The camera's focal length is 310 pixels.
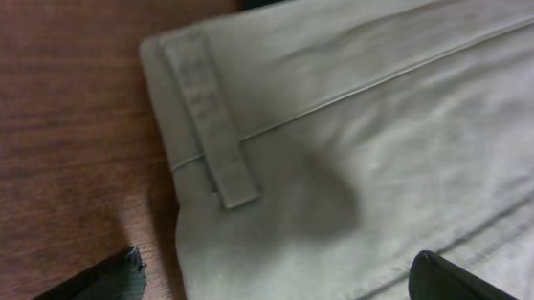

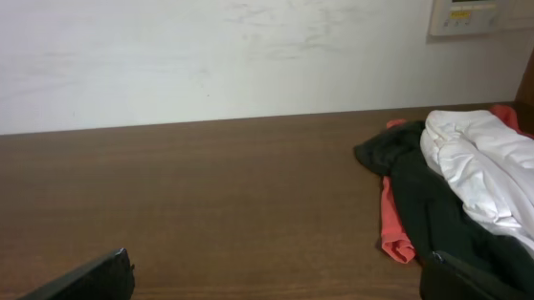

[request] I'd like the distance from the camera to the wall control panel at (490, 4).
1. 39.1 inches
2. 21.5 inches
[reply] 2
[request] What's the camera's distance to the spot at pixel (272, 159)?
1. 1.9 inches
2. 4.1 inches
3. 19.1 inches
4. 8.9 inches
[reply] 3
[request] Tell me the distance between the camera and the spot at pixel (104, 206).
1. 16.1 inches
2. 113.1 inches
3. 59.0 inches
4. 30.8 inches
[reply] 1
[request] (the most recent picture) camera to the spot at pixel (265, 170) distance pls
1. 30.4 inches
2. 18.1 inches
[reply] 2
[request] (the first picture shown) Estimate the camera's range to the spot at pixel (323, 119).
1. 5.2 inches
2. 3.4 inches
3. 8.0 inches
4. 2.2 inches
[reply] 1
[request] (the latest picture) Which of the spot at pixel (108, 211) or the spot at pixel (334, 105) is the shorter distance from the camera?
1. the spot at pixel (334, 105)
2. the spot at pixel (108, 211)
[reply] 2
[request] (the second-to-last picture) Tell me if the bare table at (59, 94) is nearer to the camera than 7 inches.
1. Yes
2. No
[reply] 1
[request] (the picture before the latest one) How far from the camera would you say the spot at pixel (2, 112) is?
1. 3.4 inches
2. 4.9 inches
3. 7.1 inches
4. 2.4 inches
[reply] 1
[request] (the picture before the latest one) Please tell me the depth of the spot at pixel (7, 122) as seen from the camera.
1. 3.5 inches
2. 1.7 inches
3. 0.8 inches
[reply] 1
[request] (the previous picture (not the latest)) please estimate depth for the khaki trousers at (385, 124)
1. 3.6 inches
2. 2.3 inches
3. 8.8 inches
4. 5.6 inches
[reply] 4
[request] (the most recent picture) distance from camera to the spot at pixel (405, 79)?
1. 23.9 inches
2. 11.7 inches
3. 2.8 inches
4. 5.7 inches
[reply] 1
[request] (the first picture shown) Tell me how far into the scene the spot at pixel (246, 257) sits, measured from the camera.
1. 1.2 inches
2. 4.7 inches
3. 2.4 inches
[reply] 2
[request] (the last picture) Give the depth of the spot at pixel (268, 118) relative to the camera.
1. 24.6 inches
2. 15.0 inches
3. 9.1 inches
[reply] 1
